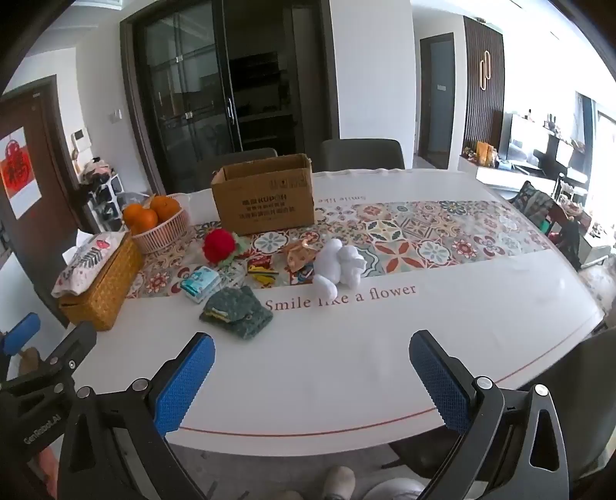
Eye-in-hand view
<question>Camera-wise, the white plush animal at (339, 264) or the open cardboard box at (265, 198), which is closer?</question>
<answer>the white plush animal</answer>
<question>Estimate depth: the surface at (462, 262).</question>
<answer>44.7 centimeters</answer>
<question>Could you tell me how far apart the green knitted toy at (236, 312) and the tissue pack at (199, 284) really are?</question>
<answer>12.2 centimeters</answer>
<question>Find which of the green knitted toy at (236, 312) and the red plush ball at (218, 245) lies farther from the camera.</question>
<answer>the red plush ball</answer>
